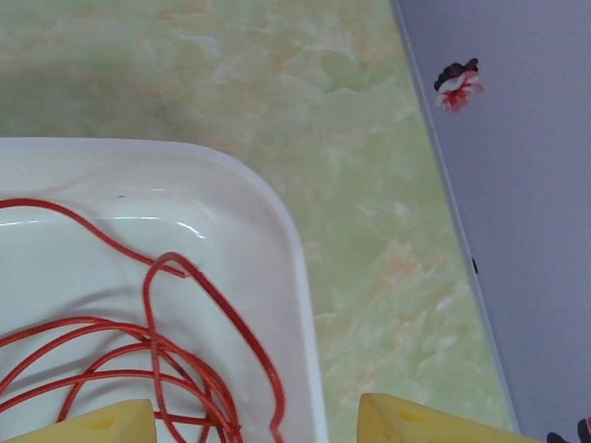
For the white tray near (x=297, y=280), what's the left/right correction for the gripper, in mm? No need to be exact.
=> 18 mm to the right
By how much should the gripper move forward to bring its tips level with the white tray near (x=297, y=280), in mm? No need to be exact.
=> 88 mm
